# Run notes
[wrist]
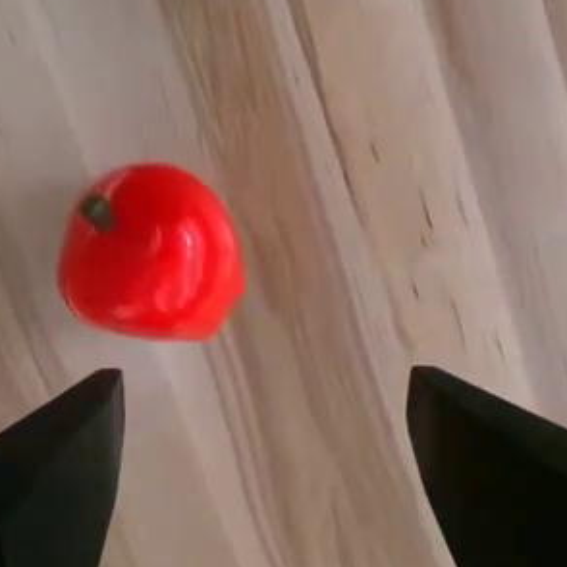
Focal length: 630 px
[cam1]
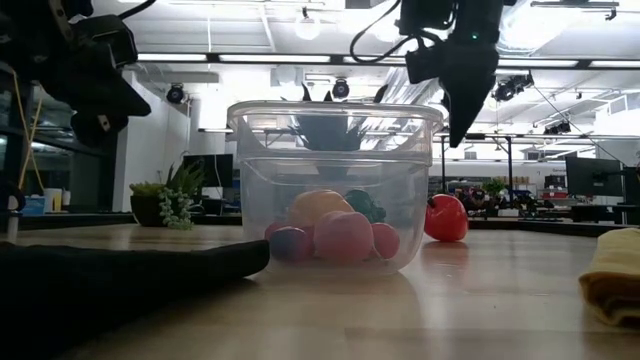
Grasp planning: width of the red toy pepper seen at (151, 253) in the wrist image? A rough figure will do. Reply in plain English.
That'd be about 56 mm.
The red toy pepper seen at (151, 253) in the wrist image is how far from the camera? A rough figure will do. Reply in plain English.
It's 180 mm away.
